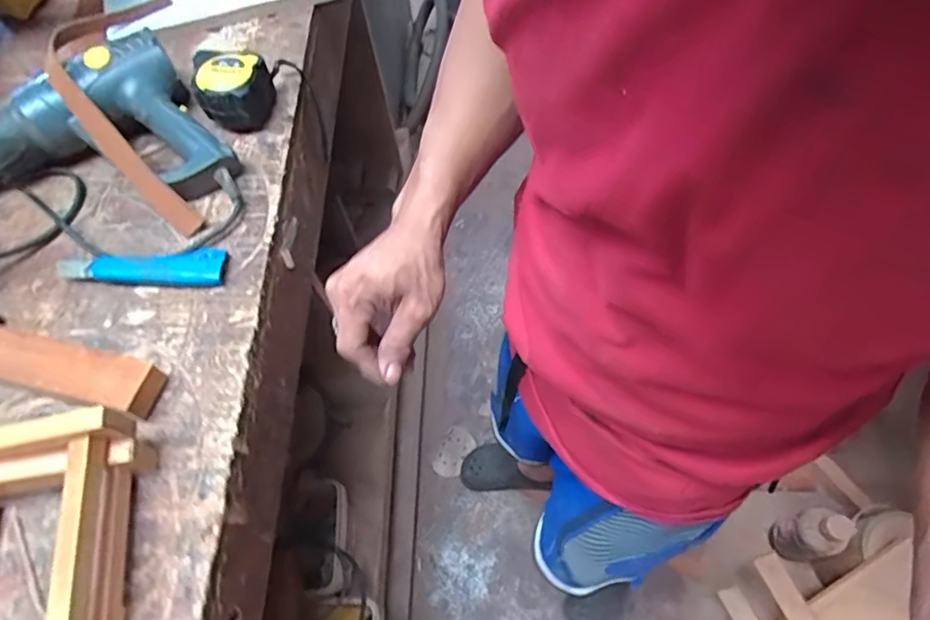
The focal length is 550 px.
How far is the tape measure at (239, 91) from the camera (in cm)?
61.7
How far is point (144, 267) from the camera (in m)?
0.54
